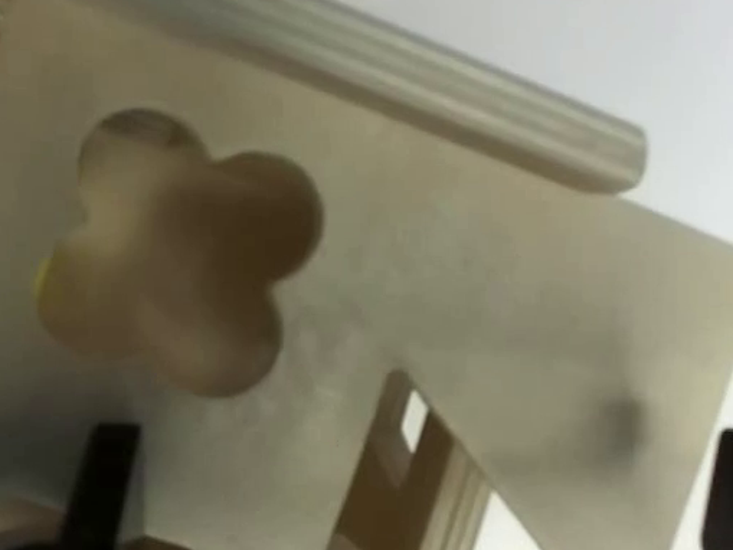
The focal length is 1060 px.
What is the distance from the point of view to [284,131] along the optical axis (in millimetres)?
160

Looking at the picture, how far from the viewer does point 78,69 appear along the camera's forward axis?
5.95 inches

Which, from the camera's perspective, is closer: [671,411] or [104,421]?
[104,421]

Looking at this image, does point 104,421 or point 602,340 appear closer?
point 104,421

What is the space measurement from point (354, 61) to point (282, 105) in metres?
0.01

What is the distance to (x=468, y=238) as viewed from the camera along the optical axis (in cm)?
17.0

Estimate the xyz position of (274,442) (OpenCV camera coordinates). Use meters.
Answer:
(-0.014, 0.026, 0.161)

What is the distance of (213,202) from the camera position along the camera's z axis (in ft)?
0.54

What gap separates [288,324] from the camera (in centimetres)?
16.1

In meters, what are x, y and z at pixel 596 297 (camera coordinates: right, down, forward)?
(0.036, 0.004, 0.176)

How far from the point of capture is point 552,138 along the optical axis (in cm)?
16.9

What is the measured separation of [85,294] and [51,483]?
29mm

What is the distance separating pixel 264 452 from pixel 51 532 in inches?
1.34

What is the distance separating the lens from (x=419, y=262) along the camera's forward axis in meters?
0.17

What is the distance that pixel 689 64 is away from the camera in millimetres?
337

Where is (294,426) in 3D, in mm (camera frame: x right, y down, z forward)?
(-11, 23, 162)

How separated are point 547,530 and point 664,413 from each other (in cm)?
2.7

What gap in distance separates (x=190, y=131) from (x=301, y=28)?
0.073 ft

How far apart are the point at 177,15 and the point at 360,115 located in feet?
0.10

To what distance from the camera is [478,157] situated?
0.559 ft
